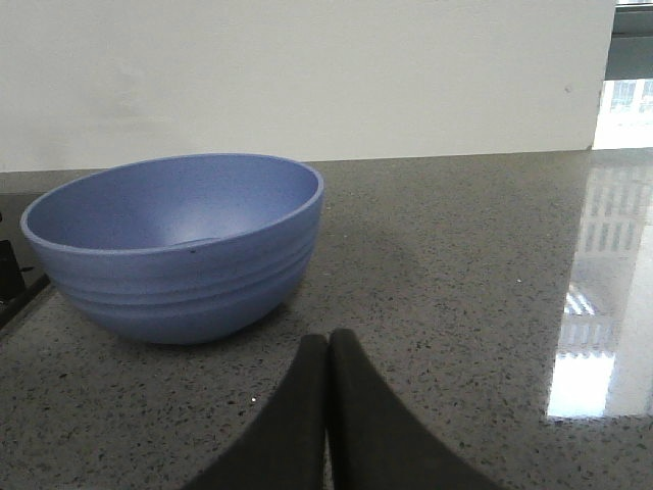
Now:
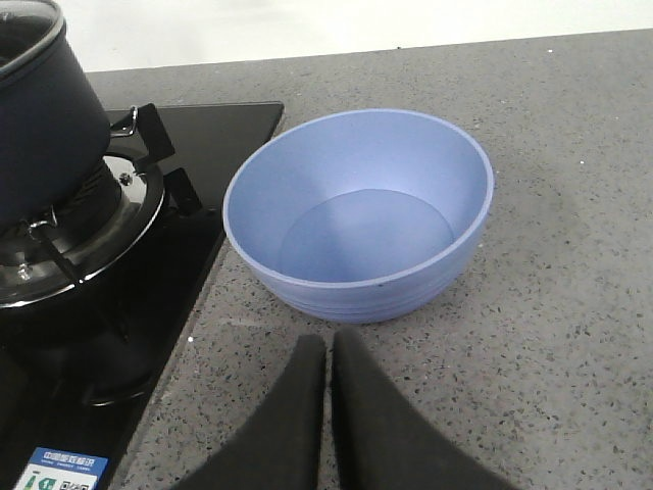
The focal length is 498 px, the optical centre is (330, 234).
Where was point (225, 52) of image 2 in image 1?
[89, 160]
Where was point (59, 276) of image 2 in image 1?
out of view
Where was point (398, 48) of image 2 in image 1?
hidden
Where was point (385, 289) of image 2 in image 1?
[198, 258]
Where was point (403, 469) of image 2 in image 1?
on the gripper
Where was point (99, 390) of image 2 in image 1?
out of view
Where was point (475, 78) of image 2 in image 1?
[329, 180]
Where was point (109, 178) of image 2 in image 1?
out of view
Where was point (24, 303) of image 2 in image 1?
out of view
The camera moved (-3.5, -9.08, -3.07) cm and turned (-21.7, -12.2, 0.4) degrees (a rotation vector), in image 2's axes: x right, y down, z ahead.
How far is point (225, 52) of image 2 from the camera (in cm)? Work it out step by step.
Match in image 1: (89, 160)
Lens distortion: small
With the camera's turn undone = (89, 160) rotated by (21.7, 12.2, -0.4) degrees = (186, -39)
Shift in y = -39 − 52 = -91 px
Pixels from centre = -39 − 234 = -273 px
Depth = (focal length × move down − pixels from centre × move ahead) / shift = (498 × (-9.08) − (-273) × (-3.07)) / (-91) = (-4521.84 − 838.11) / (-91) = -5359.95 / (-91) = 58.9 cm
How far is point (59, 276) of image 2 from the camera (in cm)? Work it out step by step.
Match in image 1: out of view, so can't triangulate
Depth ≈ 35.1 cm
